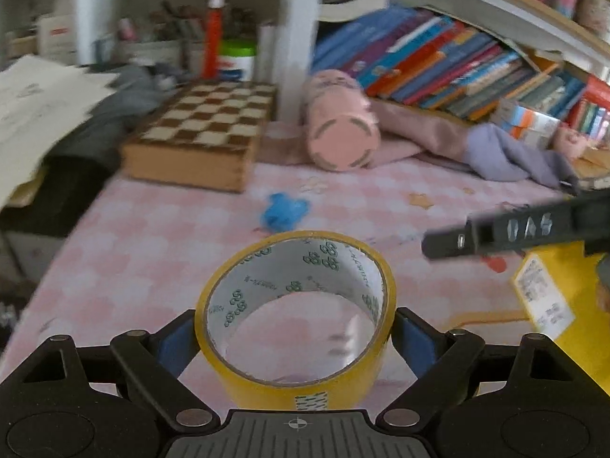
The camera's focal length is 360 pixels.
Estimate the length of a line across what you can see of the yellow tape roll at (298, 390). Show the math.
Physical size ≈ 7.6 cm
Opposite edges: (194, 320), (393, 320)
Apparent size = 393 - 194 = 199 px
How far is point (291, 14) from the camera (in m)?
0.456
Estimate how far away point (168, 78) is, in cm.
60.2
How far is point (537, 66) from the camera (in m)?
0.570
